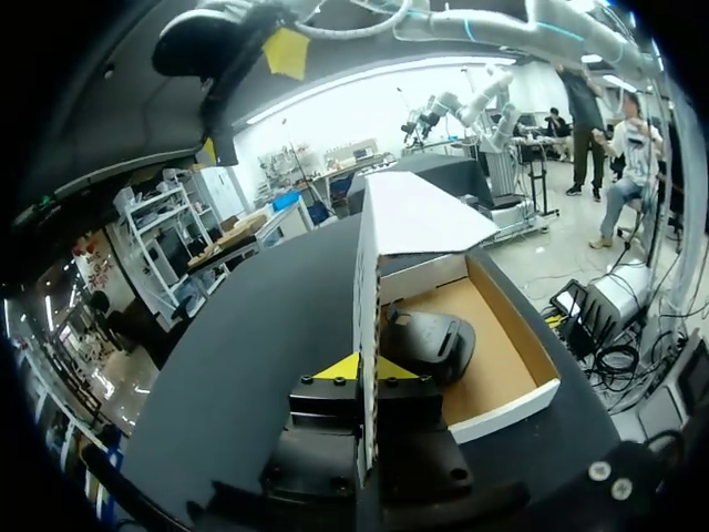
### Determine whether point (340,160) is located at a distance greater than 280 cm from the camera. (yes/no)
yes

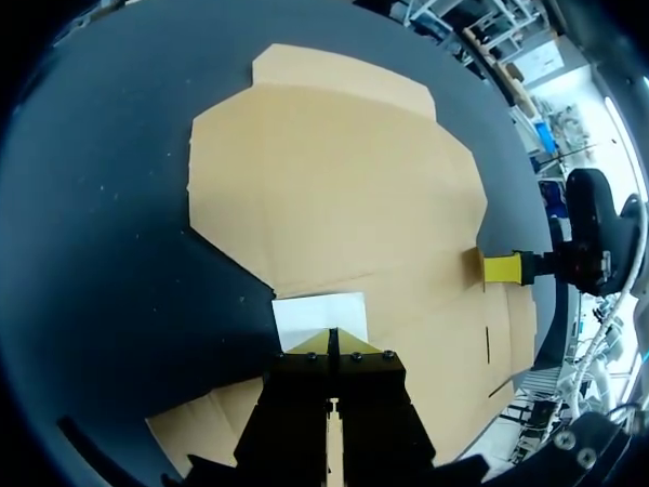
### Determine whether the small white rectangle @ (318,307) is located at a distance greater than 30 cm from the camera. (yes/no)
no

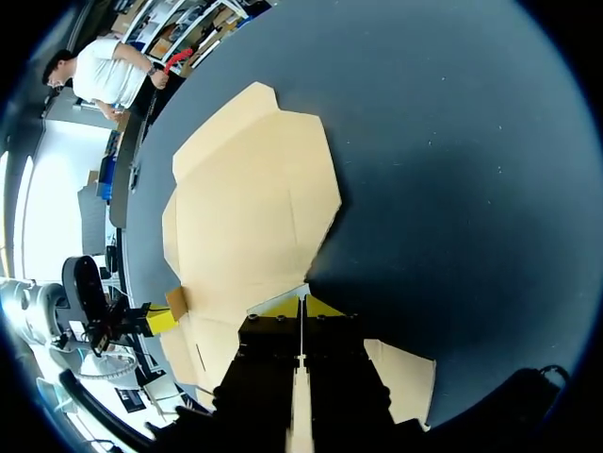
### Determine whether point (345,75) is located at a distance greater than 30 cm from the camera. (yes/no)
no

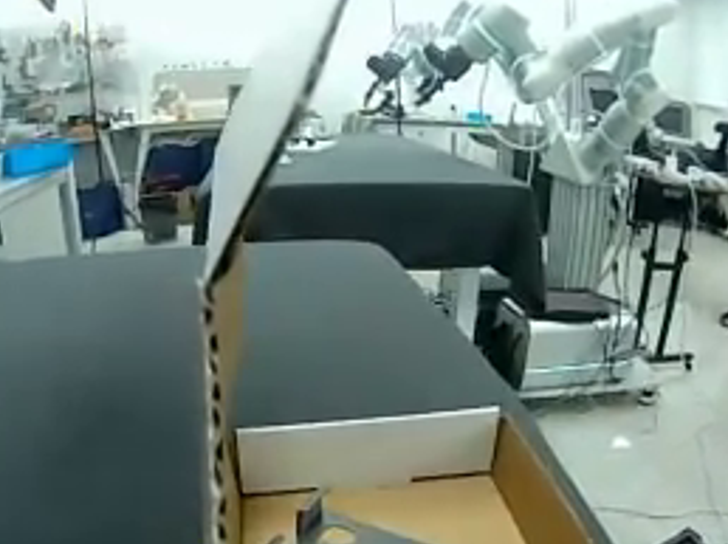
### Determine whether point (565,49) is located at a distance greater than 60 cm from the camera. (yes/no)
yes

